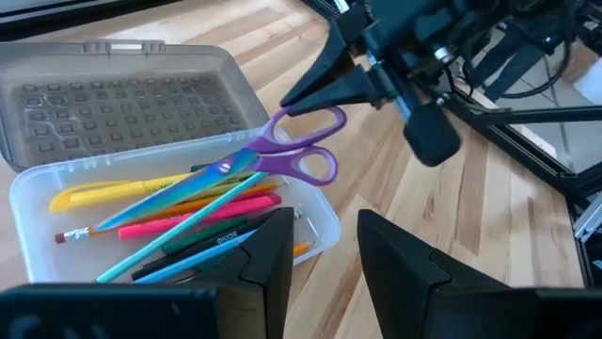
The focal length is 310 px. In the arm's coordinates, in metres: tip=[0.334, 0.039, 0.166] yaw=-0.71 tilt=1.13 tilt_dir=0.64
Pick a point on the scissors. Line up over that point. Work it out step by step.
Scissors: pixel (254, 165)
Spot straight below the gripper: (223, 337)
Error right in the image ≈ -0.011 m, ignoring height (the point only appears right of the landing spot because of the viewpoint)
Error up in the image ≈ 0.102 m
Image right, in the arm's axes = (cos(yaw), sin(yaw)) = (cos(-0.71), sin(-0.71)) = (0.758, -0.652)
Image up, in the arm's axes = (-sin(yaw), cos(yaw)) = (0.652, 0.758)
Move = error right × image right + error up × image up = -0.011 × (0.758, -0.652) + 0.102 × (0.652, 0.758) = (0.058, 0.084) m
Target = tip + move = (0.334, 0.039) + (0.058, 0.084) = (0.392, 0.123) m
Length of the move = √(0.058² + 0.084²) = 0.102 m
Lined up before moving (within 0.02 m)? 0.102 ≥ 0.02, so no
